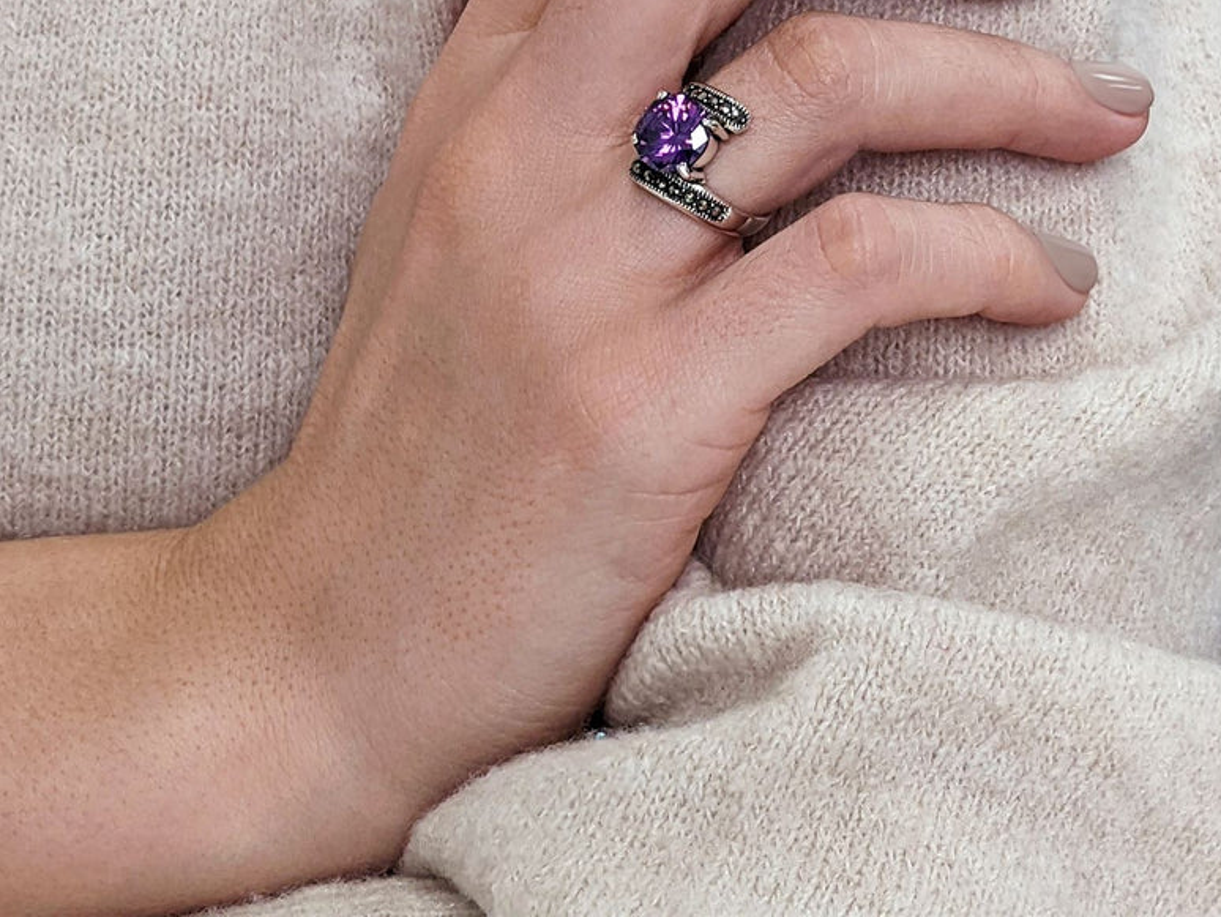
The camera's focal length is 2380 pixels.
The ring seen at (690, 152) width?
about 0.7 in
